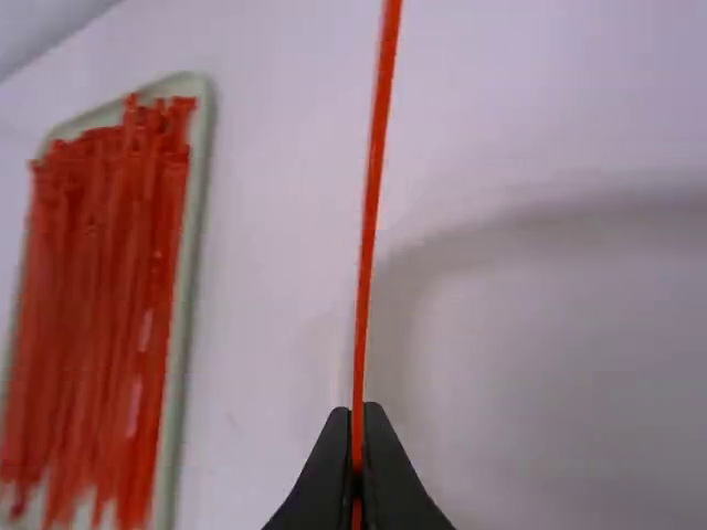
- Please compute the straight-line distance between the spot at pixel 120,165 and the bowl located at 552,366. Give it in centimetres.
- 35.2 centimeters
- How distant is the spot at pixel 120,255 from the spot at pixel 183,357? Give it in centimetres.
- 11.0 centimeters
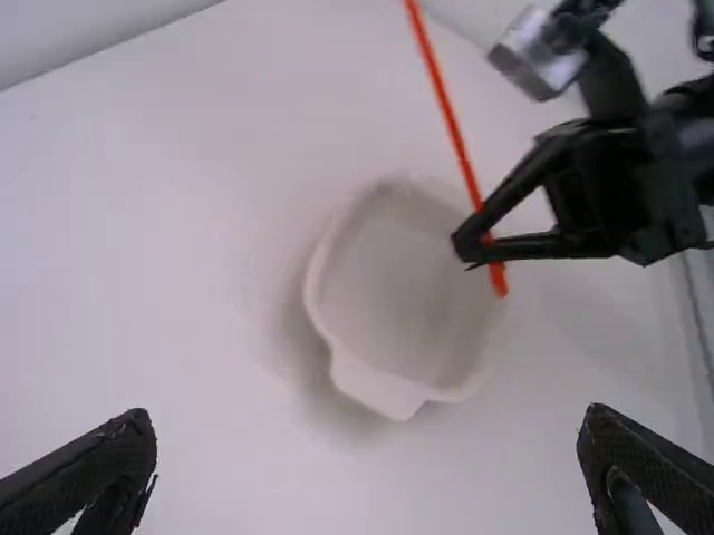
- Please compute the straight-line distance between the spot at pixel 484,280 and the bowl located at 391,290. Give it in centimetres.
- 9.1 centimeters
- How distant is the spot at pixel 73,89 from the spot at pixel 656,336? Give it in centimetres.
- 61.2 centimeters
